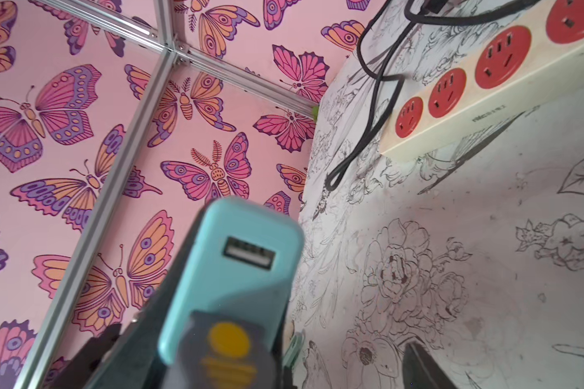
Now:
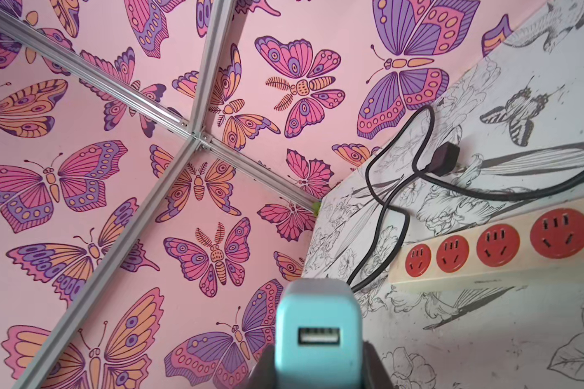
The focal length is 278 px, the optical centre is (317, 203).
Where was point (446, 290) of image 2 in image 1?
[443, 146]
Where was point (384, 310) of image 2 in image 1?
[379, 188]
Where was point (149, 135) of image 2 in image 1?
[120, 54]
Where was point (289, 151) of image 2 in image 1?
[274, 48]
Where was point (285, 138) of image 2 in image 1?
[267, 30]
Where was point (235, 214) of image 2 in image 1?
[230, 130]
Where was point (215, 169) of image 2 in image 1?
[200, 83]
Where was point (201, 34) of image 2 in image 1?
out of view
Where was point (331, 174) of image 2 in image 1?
[326, 68]
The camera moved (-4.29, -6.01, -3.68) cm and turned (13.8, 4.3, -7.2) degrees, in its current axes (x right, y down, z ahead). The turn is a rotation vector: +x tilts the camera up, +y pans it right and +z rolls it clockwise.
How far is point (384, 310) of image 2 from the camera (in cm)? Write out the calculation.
Same point in image 1: (379, 188)
Lens distortion: small, but non-square pixels can throw off triangulation
Estimated depth ≈ 37.0 cm
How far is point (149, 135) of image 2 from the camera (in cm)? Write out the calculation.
Same point in image 1: (120, 54)
Lens distortion: small, but non-square pixels can throw off triangulation
Estimated depth ≈ 72.7 cm
